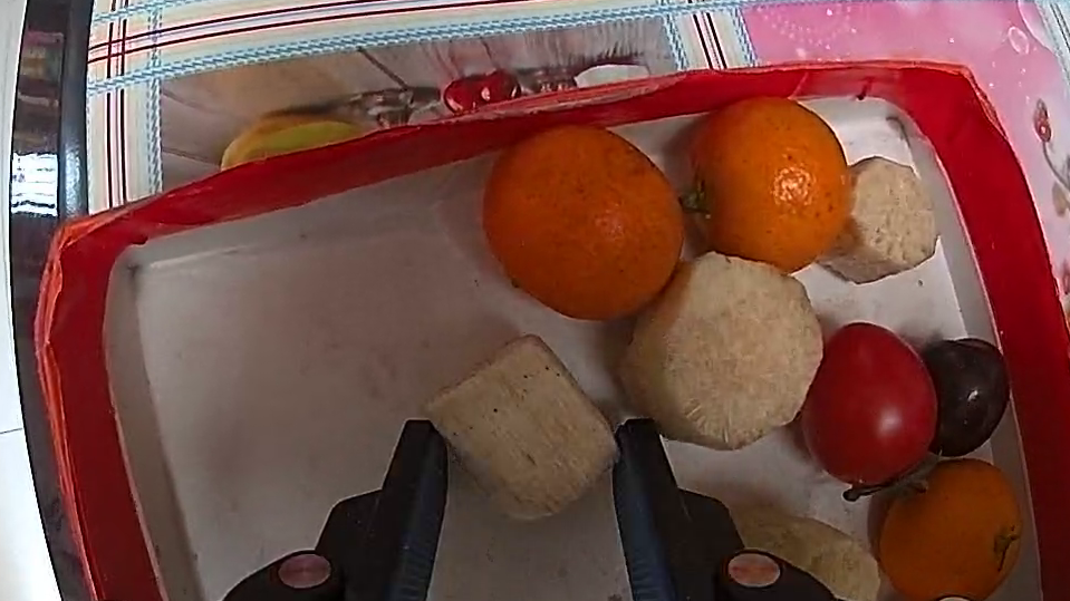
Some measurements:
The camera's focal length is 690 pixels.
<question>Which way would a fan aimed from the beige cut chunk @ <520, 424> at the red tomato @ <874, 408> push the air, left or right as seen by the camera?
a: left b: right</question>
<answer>b</answer>
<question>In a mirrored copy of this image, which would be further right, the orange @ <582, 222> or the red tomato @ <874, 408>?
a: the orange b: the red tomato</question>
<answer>a</answer>
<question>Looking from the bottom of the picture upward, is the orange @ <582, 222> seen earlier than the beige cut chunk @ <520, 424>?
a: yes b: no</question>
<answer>b</answer>
